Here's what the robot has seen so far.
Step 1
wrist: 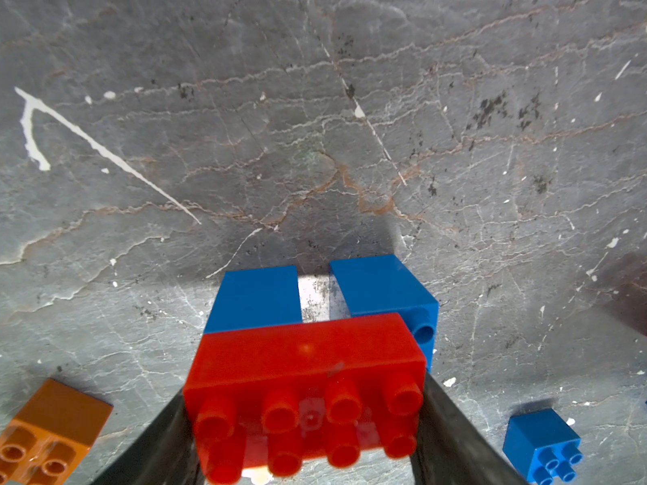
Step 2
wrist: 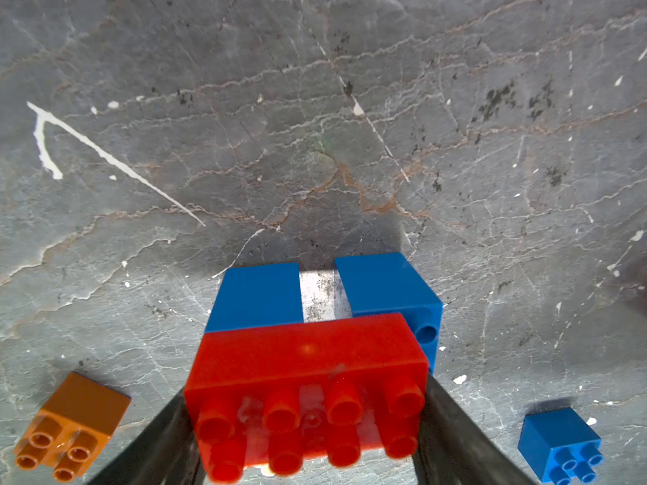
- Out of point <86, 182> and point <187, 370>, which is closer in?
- point <86, 182>
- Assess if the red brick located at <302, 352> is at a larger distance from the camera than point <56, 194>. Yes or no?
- no
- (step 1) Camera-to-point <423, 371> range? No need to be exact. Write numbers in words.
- seventy-five millimetres
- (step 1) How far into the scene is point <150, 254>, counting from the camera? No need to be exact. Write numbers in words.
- one hundred ten millimetres
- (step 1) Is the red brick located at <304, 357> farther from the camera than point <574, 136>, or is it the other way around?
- point <574, 136>
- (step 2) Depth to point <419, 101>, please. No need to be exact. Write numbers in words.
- one hundred five millimetres
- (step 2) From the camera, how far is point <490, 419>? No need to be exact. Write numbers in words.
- one hundred eighty-one millimetres
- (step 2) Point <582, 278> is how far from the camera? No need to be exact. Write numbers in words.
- one hundred forty-seven millimetres
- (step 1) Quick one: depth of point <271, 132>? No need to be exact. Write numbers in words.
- one hundred two millimetres
